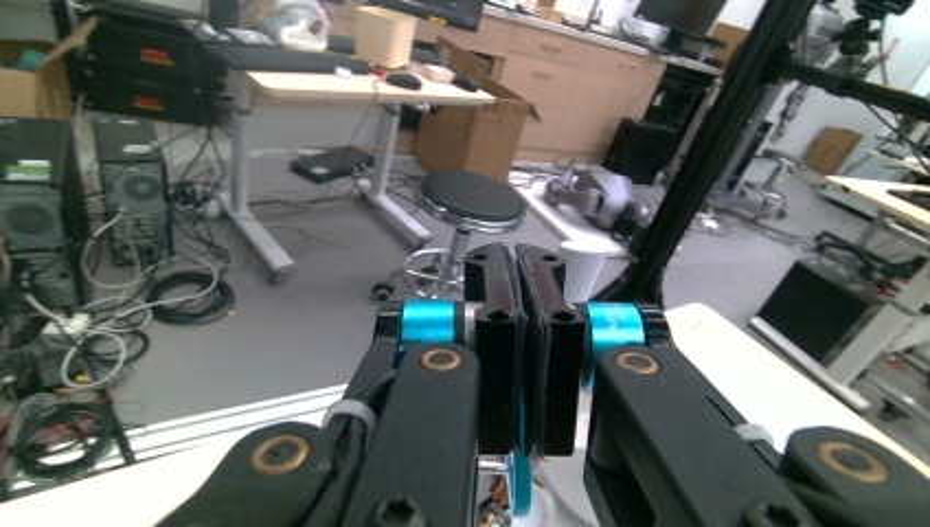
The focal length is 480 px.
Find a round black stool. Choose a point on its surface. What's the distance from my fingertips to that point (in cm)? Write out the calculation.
Where the fingertips would meet: at (505, 294), depth ~ 11.4 cm
Round black stool: at (477, 203), depth ~ 132.1 cm
Forward = object depth - fingertip depth = 132.1 - 11.4 = 120.7 cm
Right of the fingertips ~ 2.3 cm
Down from the fingertips ~ -17.4 cm
Straight-line distance = sqrt(forward**2 + right**2 + down**2) = sqrt(120.7**2 + 2.3**2 + (-17.4)**2) = 122.0 cm
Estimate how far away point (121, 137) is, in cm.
134.3
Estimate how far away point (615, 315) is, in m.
0.085
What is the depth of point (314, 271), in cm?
161.2
